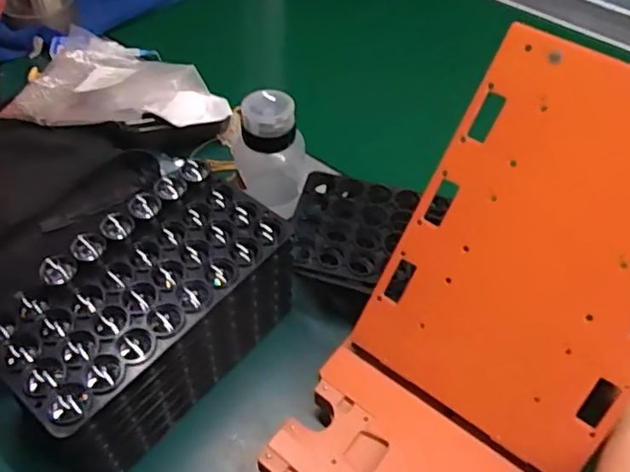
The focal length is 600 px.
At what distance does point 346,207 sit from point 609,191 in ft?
0.658

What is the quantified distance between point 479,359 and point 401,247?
8.6cm

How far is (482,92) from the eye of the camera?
0.371 meters

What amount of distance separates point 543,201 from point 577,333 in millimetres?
80

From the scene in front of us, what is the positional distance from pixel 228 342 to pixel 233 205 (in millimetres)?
99

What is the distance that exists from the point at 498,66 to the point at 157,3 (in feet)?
1.826

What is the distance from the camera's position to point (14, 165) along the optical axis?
529 millimetres

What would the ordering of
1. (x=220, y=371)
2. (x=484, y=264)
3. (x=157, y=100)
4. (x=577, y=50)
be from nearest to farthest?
1. (x=577, y=50)
2. (x=484, y=264)
3. (x=220, y=371)
4. (x=157, y=100)

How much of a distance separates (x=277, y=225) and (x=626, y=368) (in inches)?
9.06

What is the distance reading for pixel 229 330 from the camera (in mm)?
421

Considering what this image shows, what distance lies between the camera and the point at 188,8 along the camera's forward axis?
2.552 feet

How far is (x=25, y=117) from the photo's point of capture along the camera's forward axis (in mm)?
599

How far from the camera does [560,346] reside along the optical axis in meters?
0.366

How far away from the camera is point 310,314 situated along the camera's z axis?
49.3cm

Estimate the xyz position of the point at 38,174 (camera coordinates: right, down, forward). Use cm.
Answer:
(-25.0, -5.6, 52.8)

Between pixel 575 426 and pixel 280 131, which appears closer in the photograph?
pixel 575 426

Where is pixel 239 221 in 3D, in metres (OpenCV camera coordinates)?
(-0.054, -0.011, 0.419)

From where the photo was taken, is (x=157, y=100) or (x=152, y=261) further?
(x=157, y=100)

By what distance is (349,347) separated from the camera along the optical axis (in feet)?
1.417

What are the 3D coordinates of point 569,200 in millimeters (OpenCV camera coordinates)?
(149, -21, 357)

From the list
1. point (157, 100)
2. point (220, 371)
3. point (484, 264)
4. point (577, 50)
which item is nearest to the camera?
point (577, 50)

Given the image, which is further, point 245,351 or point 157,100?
point 157,100

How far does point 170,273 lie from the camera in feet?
1.269
